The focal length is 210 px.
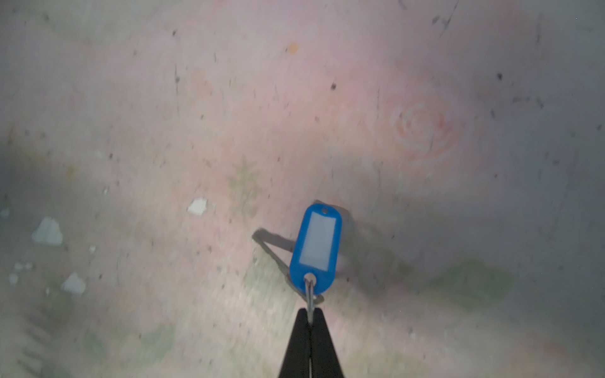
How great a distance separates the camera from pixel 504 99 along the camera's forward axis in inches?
4.85

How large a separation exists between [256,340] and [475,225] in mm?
147

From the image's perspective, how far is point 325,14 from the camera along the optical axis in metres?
0.13

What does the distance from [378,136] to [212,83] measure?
0.10m

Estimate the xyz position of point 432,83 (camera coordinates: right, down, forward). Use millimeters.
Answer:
(73, -63, 125)

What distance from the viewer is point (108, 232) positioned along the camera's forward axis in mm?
135

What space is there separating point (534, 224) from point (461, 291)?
0.06m

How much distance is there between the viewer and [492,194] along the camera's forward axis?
0.408 ft

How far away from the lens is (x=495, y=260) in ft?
0.41

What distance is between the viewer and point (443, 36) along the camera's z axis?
0.12 m

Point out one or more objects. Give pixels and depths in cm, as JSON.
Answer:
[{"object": "keys", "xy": [317, 244], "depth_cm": 11.3}]

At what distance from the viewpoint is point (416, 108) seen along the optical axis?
4.94 inches

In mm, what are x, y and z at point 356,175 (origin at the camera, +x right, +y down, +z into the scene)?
(29, -12, 128)

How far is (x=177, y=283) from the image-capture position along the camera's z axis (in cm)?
13.4
